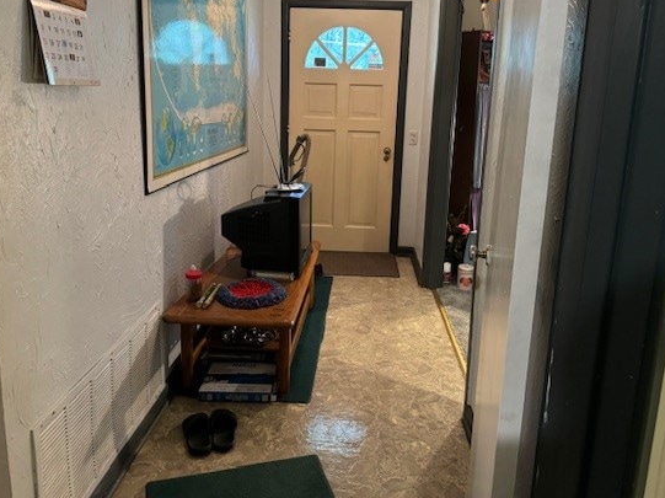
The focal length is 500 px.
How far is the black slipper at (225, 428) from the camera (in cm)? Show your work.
Edge pixels: (223, 408), (223, 452)
Physical span across the view ~ 16.9 cm
Apparent span = 452 - 408 = 44 px
Depth = focal length * physical span / apparent span = 500 * 16.9 / 44 = 192.0 cm
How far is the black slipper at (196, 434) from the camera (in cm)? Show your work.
Edge pixels: (197, 412), (197, 457)
Physical span across the view ~ 16.7 cm
Apparent span = 457 - 412 = 45 px
Depth = focal length * physical span / apparent span = 500 * 16.7 / 45 = 185.6 cm
